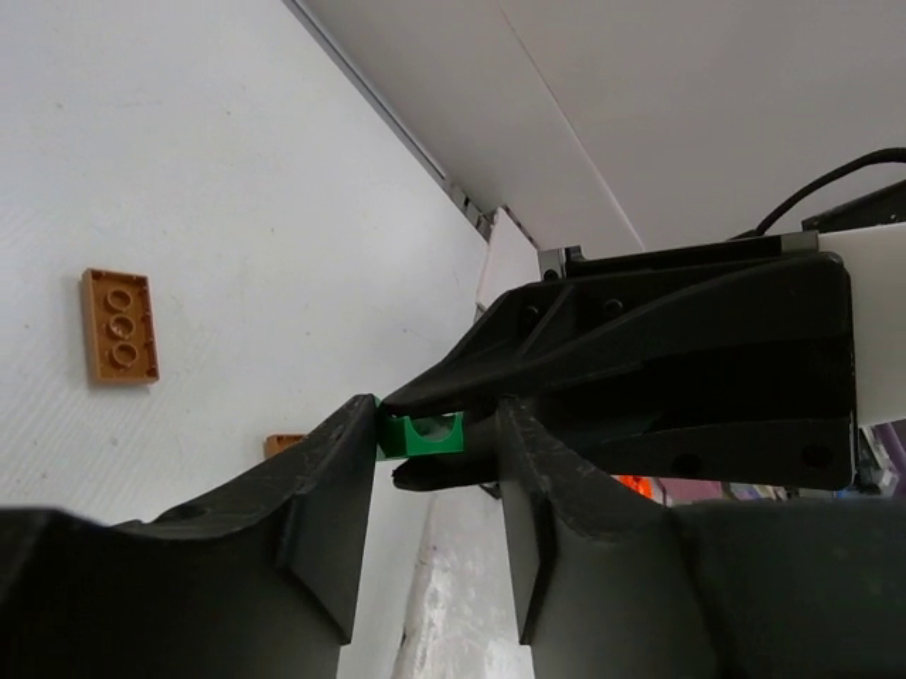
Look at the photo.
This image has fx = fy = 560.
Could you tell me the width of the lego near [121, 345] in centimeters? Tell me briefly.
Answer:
Maybe 3.4 cm.
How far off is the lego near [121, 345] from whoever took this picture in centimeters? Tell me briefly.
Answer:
Looks like 29.9 cm.
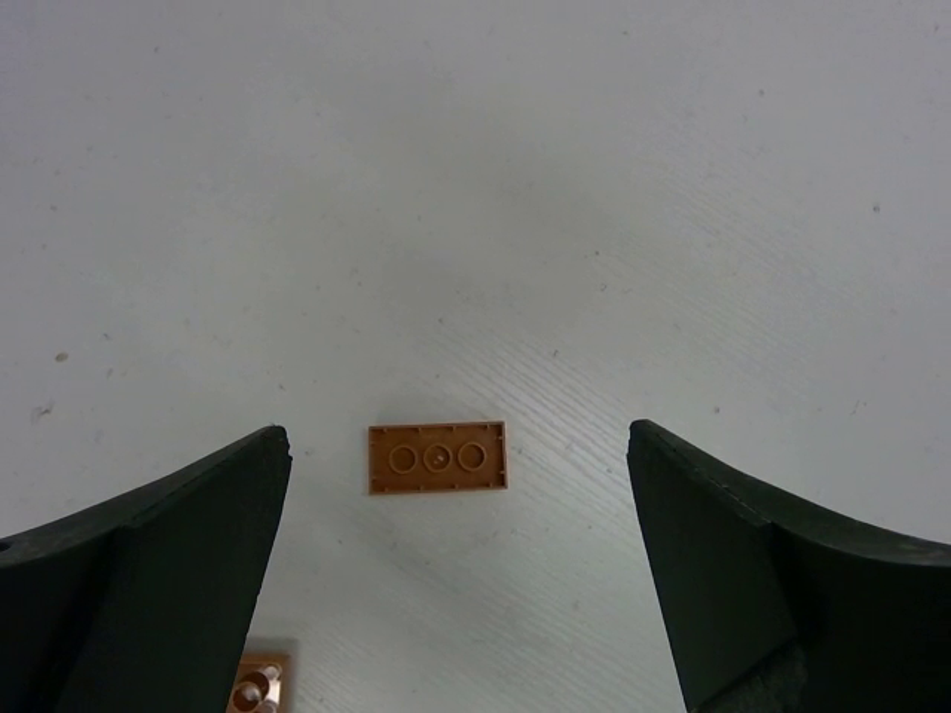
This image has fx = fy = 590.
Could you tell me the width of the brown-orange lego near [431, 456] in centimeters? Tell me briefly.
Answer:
Maybe 3.0 cm.
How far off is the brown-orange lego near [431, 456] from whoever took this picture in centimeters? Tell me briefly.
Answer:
Looks like 27.5 cm.
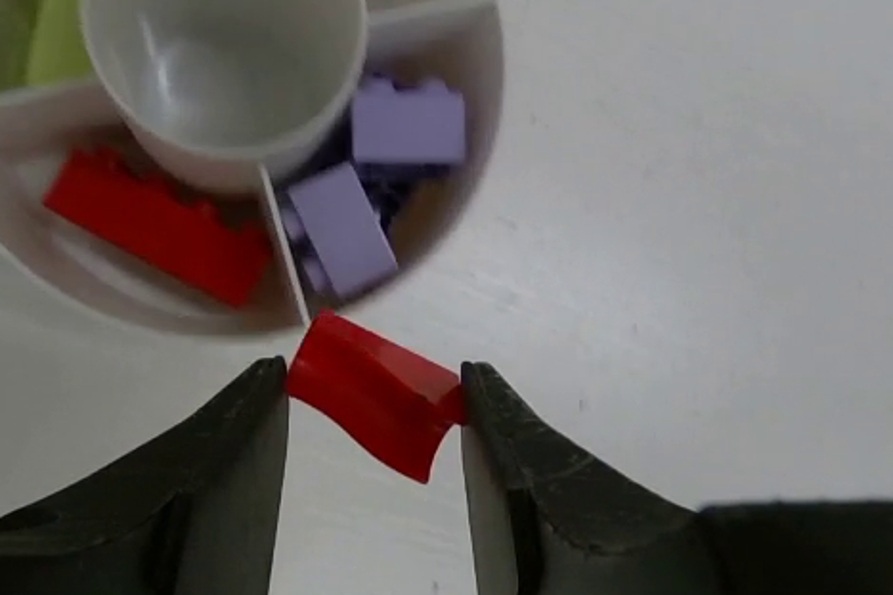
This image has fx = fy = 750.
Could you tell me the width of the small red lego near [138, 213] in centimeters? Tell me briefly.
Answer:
Maybe 2.2 cm.
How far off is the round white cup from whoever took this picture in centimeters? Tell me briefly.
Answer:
Looks like 22.0 cm.
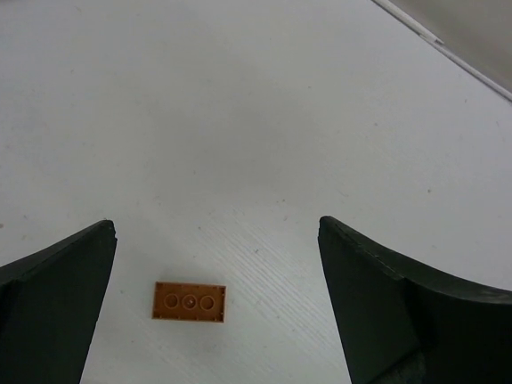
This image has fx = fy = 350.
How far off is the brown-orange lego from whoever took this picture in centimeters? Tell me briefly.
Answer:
Looks like 31.0 cm.
